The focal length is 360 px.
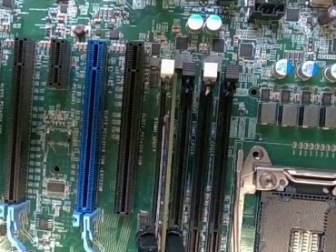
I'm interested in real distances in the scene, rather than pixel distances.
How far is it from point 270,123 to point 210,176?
41 mm

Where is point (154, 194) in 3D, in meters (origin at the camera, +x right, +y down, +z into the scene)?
(-0.008, 0.037, 0.191)

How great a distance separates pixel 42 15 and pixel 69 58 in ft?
0.097

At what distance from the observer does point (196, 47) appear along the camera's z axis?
193mm

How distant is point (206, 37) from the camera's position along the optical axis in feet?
0.633

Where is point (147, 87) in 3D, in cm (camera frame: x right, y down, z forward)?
(-1.1, -2.1, 19.2)

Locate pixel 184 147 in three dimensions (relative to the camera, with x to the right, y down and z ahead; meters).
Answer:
(0.008, 0.011, 0.188)

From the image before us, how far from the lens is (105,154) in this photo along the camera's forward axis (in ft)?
0.631

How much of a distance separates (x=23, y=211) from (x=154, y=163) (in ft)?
0.255

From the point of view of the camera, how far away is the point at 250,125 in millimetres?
191

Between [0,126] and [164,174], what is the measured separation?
0.095m

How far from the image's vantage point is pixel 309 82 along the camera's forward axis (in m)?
0.192

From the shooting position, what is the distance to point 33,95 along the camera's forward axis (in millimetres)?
193

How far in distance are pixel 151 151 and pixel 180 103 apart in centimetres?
3.0

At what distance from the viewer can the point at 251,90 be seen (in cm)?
19.1

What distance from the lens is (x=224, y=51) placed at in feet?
0.632

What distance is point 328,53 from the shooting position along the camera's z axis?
0.192m

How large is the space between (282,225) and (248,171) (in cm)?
3.2
